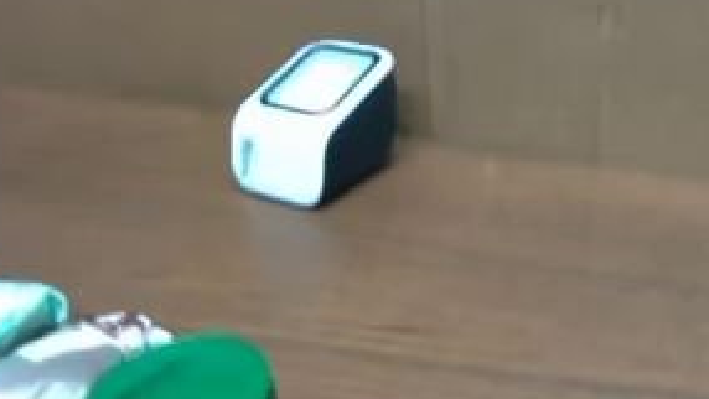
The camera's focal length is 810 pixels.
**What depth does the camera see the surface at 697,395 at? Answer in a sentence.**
The estimated depth of the surface at 697,395 from the camera is 14.8 inches.

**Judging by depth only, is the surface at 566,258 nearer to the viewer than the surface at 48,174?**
Yes

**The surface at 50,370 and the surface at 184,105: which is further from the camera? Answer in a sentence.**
Looking at the surface at 50,370 and the surface at 184,105, the one further back is the surface at 184,105.

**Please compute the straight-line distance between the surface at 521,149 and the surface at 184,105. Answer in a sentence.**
The distance of the surface at 521,149 from the surface at 184,105 is about 14.2 inches.

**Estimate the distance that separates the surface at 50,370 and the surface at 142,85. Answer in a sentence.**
The surface at 50,370 and the surface at 142,85 sit about 20.8 inches from each other.

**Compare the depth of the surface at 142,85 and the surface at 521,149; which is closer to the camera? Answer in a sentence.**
In the depth comparison of the surface at 142,85 and the surface at 521,149, the closer one is the surface at 521,149.

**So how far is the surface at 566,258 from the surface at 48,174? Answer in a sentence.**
The actual distance between the surface at 566,258 and the surface at 48,174 is close to 17.2 inches.

